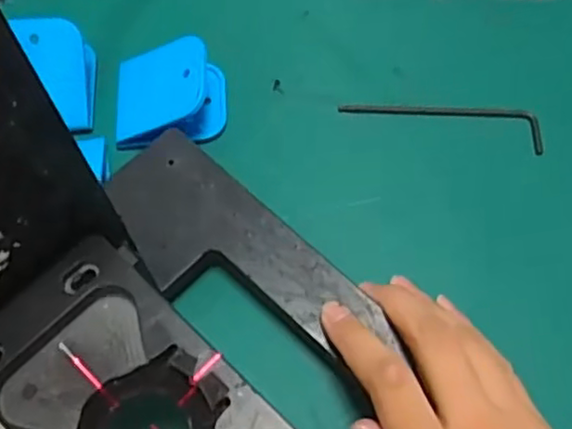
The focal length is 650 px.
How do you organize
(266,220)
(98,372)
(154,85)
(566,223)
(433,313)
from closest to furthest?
(98,372), (433,313), (266,220), (154,85), (566,223)

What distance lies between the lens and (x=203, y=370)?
0.698 ft

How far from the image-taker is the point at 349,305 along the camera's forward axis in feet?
0.90

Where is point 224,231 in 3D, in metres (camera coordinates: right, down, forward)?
(-0.027, 0.008, 0.292)

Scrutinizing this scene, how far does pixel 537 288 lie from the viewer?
1.513ft

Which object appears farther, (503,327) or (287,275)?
(503,327)

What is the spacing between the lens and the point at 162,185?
302 millimetres

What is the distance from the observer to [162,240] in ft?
0.95

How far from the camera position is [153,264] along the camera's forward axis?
286 millimetres

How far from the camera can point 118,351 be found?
22.7 cm

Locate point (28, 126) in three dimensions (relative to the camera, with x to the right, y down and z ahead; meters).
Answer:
(-0.072, -0.025, 0.184)

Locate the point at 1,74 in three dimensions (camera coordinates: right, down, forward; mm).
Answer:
(-70, -34, 162)

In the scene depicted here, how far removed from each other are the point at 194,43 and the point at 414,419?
0.671 feet

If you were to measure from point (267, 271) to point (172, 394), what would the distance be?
80mm

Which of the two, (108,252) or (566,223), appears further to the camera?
(566,223)

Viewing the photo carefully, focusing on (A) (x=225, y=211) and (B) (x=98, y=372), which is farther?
(A) (x=225, y=211)

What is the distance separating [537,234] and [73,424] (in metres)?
0.35

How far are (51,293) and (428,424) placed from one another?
14.0cm

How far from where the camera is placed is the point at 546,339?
455 mm

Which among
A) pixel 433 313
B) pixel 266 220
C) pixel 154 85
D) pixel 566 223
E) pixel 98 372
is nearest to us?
pixel 98 372

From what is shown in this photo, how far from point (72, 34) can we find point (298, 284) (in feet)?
0.56

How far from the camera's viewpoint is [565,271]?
444 millimetres

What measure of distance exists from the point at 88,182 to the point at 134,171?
0.08m
